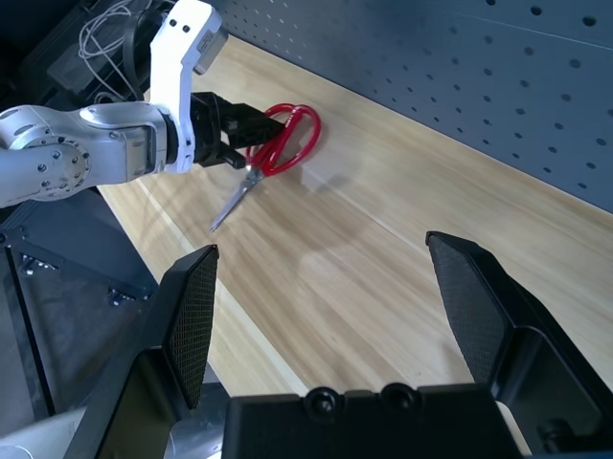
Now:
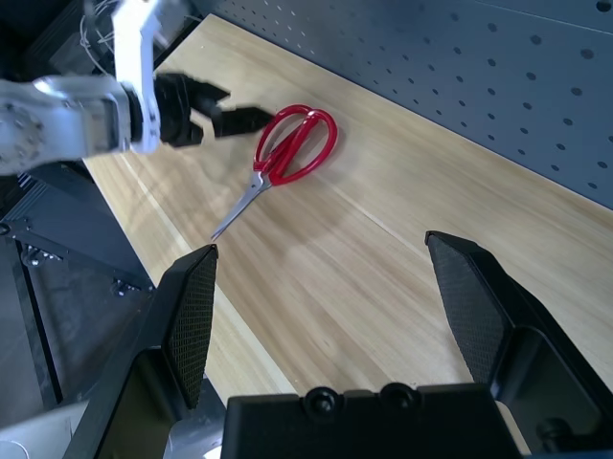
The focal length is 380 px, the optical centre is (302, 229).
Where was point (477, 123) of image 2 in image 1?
[473, 129]
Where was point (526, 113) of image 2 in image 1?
[520, 118]
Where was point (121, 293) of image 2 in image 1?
[115, 302]
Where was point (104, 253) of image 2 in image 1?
[100, 263]
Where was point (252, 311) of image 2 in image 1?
[260, 310]
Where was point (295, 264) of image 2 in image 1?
[301, 264]
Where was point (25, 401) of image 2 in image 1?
[14, 416]
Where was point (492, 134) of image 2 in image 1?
[487, 139]
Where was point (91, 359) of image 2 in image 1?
[84, 370]
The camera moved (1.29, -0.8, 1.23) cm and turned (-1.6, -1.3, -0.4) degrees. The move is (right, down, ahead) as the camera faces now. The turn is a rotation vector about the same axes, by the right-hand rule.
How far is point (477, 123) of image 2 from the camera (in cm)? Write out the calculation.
Same point in image 1: (473, 129)
Lens distortion: small
Corrected for the turn = (473, 129) rotated by (1.6, 1.3, 0.4) degrees = (486, 118)
Disparity in x = 486 - 477 = 9 px, too small to triangulate
Depth by eye ≈ 28.1 cm
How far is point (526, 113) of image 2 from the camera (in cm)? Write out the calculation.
Same point in image 1: (520, 118)
Lens distortion: small
Corrected for the turn = (520, 118) rotated by (1.6, 1.3, 0.4) degrees = (534, 106)
Disparity in x = 534 - 526 = 8 px, too small to triangulate
Depth by eye ≈ 23.3 cm
